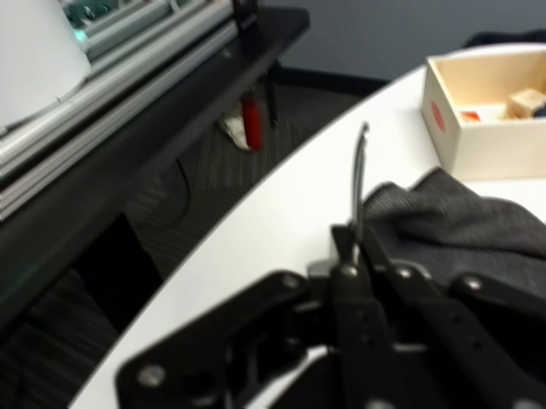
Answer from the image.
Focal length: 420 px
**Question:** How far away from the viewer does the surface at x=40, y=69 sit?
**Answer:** 28.6cm

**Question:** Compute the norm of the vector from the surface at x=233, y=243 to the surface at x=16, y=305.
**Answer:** 17.0cm

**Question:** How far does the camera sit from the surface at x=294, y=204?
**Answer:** 38.8cm

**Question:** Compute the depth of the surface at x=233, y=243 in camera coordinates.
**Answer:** 36.0cm

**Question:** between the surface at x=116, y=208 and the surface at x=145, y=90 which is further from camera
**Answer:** The surface at x=145, y=90

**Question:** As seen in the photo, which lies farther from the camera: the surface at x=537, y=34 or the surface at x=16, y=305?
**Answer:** The surface at x=537, y=34

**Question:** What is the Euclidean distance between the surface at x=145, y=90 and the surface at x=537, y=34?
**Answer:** 152.9cm

